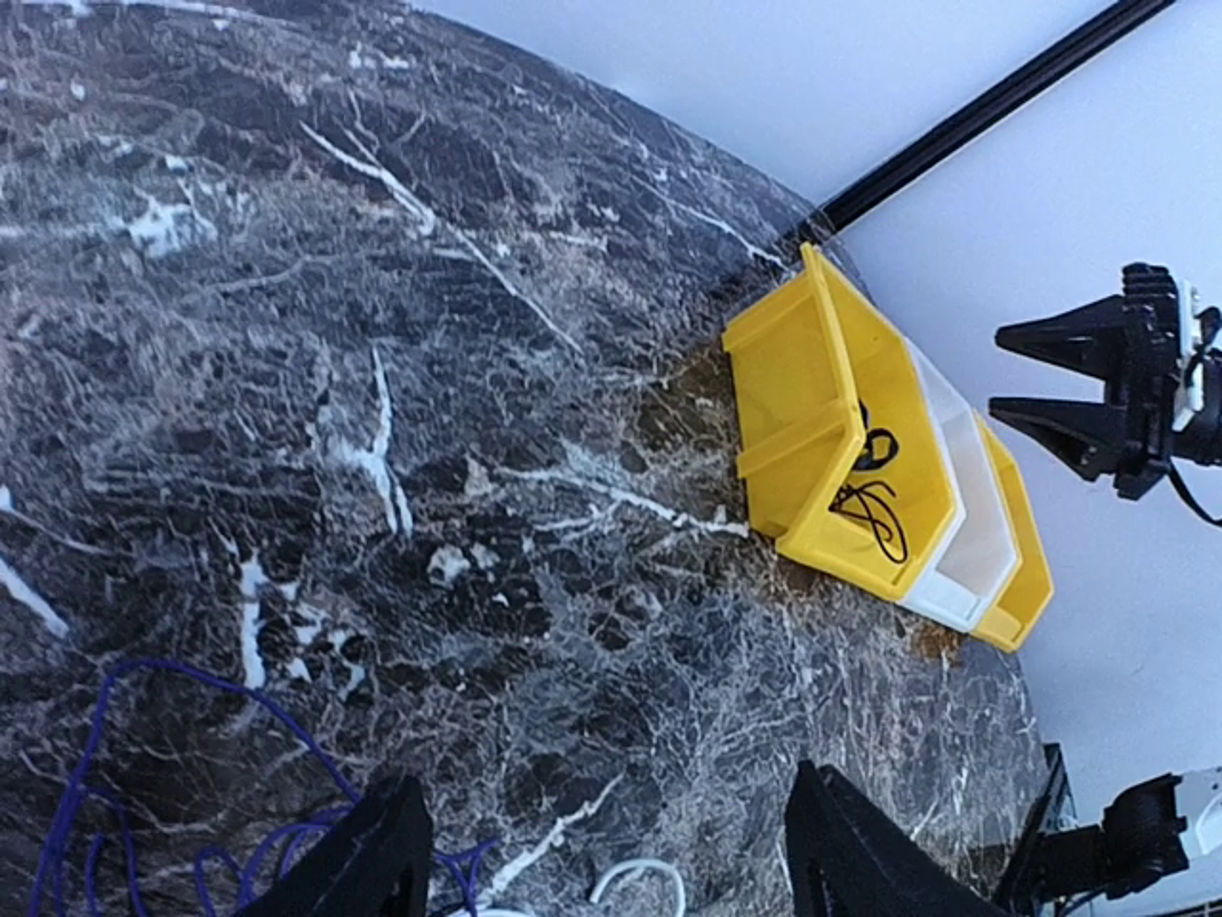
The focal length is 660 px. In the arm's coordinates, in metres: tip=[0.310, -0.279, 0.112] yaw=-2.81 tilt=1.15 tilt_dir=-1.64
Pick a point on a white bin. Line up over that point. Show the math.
White bin: at (965, 577)
Going straight down, the gripper lands at: (368, 810)
Error right in the picture ~ 0.355 m
Error up in the picture ~ 0.138 m
Picture right, in the arm's axes = (cos(yaw), sin(yaw)) = (cos(-2.81), sin(-2.81)) = (-0.946, -0.326)
Picture up, in the arm's axes = (-sin(yaw), cos(yaw)) = (0.326, -0.946)
Move = error right * picture right + error up * picture up = 0.355 * (-0.946, -0.326) + 0.138 * (0.326, -0.946) = (-0.291, -0.246) m
Goal = tip + move = (0.310, -0.279) + (-0.291, -0.246) = (0.019, -0.525) m
Distance to move = sqrt((-0.291)**2 + (-0.246)**2) = 0.381 m
Lined up to begin with (within 0.02 m)? 0.381 >= 0.02, so no
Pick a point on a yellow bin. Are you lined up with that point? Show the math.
Yellow bin: at (812, 348)
Going straight down, the gripper lands at: (368, 810)
Error right in the picture ~ 0.178 m
Error up in the picture ~ 0.225 m
Picture right, in the arm's axes = (cos(yaw), sin(yaw)) = (cos(-2.81), sin(-2.81)) = (-0.946, -0.326)
Picture up, in the arm's axes = (-sin(yaw), cos(yaw)) = (0.326, -0.946)
Move = error right * picture right + error up * picture up = 0.178 * (-0.946, -0.326) + 0.225 * (0.326, -0.946) = (-0.095, -0.271) m
Goal = tip + move = (0.310, -0.279) + (-0.095, -0.271) = (0.215, -0.550) m
Distance to move = sqrt((-0.095)**2 + (-0.271)**2) = 0.287 m
Lined up (within 0.02 m)? 0.287 >= 0.02, so no
